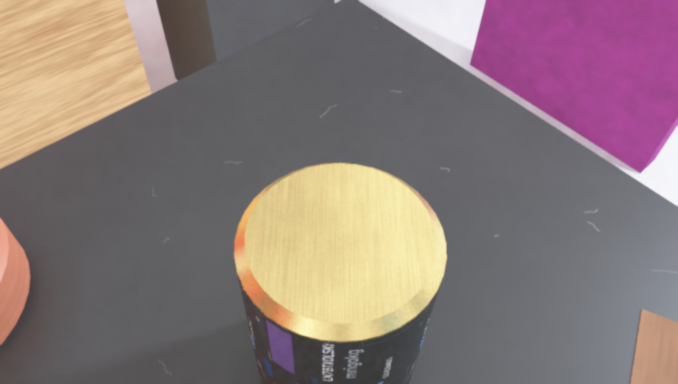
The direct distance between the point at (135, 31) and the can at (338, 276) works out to 72.3 inches.
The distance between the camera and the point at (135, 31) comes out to 72.0 inches.
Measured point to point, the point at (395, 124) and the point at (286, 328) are 9.2 inches apart.
